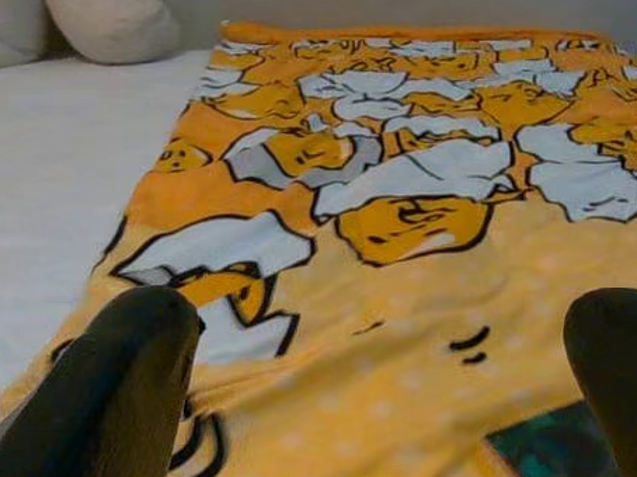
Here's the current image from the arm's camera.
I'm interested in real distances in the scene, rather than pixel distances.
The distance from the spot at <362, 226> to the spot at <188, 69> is 651 millimeters.
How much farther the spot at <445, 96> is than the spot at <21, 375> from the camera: 471 millimeters.
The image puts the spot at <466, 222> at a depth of 451 millimeters.
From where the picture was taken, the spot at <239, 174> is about 533 millimeters away.
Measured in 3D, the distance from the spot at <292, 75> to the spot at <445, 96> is 246 millimeters.
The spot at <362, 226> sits 451 millimeters from the camera.
